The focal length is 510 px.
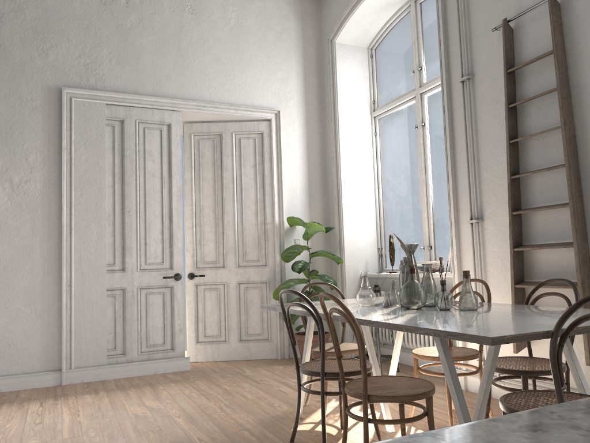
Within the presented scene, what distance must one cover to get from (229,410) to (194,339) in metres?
2.20

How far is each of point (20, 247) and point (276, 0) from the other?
13.4ft

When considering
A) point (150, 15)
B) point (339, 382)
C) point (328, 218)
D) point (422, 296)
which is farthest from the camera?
point (328, 218)

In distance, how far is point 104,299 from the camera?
16.9 ft

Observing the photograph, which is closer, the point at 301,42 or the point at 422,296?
the point at 422,296

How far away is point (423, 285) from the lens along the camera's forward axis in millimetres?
3029

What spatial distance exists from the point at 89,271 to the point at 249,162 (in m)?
2.17

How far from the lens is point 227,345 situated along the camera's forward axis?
5888 millimetres

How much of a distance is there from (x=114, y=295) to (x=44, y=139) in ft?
5.56

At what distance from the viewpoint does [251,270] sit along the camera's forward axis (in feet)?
19.6

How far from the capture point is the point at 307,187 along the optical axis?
6239 millimetres

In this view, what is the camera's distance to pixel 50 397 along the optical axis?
14.5 feet

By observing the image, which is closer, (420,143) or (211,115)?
(420,143)

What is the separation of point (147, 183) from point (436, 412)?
3.65 metres

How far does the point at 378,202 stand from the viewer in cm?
617

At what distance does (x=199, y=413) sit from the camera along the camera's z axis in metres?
3.74

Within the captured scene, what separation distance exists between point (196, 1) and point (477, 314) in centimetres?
493

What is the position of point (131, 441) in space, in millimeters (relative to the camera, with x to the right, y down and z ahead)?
(-1020, 1340, 3179)

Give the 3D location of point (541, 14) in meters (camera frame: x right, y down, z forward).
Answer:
(1.70, -1.46, 3.53)

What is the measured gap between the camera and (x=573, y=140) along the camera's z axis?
3.27 metres

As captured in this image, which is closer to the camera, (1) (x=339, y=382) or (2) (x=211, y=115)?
(1) (x=339, y=382)

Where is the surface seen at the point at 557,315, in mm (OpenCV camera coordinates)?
(1194, 409, 2325)

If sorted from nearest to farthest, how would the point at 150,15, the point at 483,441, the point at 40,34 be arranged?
the point at 483,441, the point at 40,34, the point at 150,15
